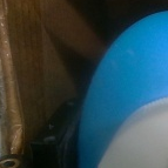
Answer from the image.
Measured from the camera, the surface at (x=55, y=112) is 9.0 cm away.
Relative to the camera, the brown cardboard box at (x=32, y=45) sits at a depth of 7.5 cm.
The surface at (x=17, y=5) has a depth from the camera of 6.9 cm.
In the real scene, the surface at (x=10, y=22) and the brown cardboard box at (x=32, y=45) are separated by 0.9 cm, point to point.
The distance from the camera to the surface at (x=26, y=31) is 7.2 cm.
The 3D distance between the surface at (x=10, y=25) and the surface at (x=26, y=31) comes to 0.5 cm.
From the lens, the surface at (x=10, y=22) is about 6.9 cm away.
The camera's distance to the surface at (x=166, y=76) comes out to 6.8 cm.
